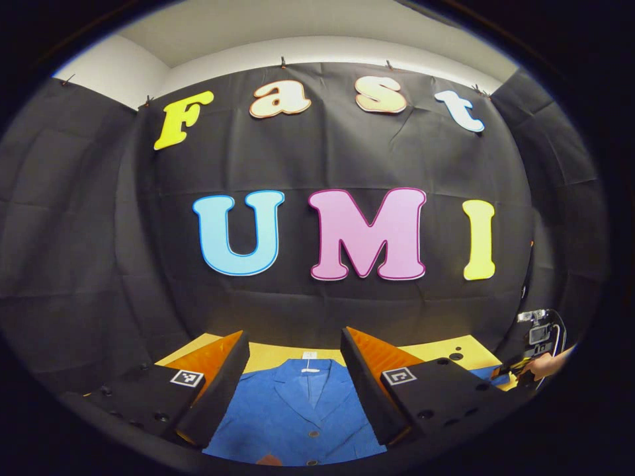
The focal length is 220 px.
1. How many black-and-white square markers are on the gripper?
Two.
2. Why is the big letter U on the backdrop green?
It's actually light blue.
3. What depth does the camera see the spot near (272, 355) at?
0.631 metres
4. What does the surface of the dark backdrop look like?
It is plain black fabric with visible creases and fold lines.
